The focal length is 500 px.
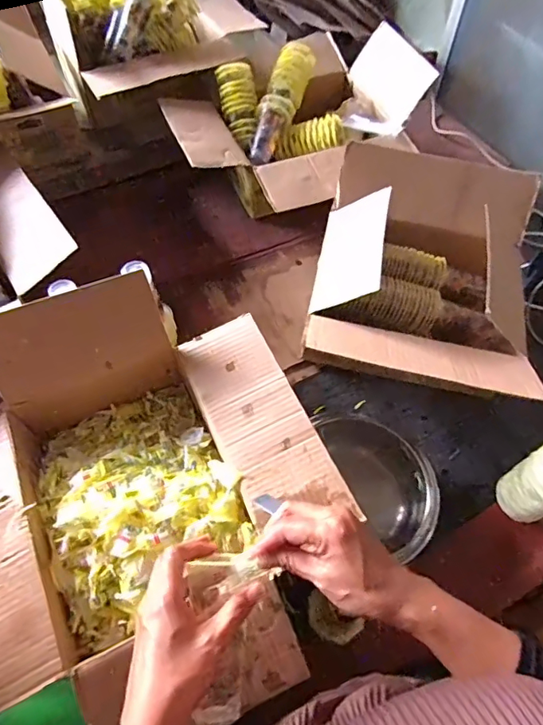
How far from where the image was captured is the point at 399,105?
0.99m

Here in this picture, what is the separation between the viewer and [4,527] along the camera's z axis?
1.924 feet

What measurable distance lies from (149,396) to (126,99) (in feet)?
2.36

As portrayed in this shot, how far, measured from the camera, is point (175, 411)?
75.0 cm

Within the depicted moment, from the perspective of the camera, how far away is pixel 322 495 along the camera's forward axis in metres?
0.59

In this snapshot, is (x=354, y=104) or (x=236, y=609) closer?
(x=236, y=609)

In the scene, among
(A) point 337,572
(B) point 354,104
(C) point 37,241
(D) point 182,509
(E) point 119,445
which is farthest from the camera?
(B) point 354,104

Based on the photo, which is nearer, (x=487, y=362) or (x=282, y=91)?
(x=487, y=362)

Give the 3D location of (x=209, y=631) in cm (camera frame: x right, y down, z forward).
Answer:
(-4.7, 20.4, 37.6)

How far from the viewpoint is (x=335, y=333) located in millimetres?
700

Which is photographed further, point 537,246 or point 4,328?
point 537,246

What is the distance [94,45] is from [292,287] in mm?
690

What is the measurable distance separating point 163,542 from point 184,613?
8.43 inches

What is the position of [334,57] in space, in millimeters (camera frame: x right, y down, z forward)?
(140, -683, 1111)

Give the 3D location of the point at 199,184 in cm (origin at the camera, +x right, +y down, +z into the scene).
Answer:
(-15.4, -38.0, 105.9)

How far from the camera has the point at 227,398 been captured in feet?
2.19

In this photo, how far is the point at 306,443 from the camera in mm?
626

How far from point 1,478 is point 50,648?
0.21 meters

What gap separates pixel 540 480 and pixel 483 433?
0.600 ft

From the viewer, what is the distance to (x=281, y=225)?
40.48 inches

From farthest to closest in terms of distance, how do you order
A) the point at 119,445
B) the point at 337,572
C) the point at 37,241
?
the point at 37,241 > the point at 119,445 > the point at 337,572

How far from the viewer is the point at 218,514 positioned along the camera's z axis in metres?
0.61

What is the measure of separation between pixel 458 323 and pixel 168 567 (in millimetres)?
598
